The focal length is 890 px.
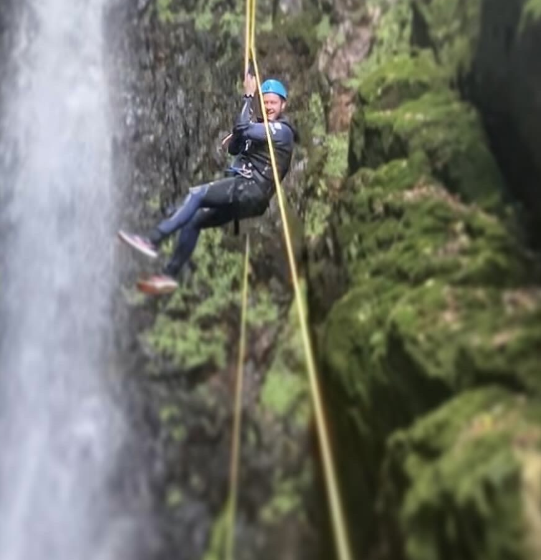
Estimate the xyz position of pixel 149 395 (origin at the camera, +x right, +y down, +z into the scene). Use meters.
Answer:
(-0.96, 0.93, 7.19)

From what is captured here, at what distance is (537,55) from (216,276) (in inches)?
140

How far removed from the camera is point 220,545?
5.90 metres

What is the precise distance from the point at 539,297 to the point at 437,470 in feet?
4.45

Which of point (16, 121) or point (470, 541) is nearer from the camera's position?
point (470, 541)

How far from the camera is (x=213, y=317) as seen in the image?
7.84 metres

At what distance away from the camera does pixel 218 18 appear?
395 inches

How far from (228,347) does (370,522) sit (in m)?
2.32

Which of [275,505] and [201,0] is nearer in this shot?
[275,505]

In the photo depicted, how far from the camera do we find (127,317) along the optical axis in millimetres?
8010

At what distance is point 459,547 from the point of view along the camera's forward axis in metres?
4.75

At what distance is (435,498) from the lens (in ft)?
16.4

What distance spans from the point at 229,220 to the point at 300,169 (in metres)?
1.42

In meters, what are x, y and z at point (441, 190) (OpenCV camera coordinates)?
(1.31, -0.68, 6.80)

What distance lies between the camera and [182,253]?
23.9ft

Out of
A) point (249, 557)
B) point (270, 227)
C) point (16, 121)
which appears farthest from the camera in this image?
point (16, 121)

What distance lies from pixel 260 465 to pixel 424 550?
1.72 meters

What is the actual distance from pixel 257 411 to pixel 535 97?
3057 mm

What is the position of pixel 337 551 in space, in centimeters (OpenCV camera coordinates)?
(42, 170, 561)

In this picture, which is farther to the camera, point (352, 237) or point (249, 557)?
point (352, 237)

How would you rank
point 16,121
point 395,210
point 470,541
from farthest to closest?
point 16,121, point 395,210, point 470,541

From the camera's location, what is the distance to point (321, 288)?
7.50 metres

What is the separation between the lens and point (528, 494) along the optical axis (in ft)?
15.1
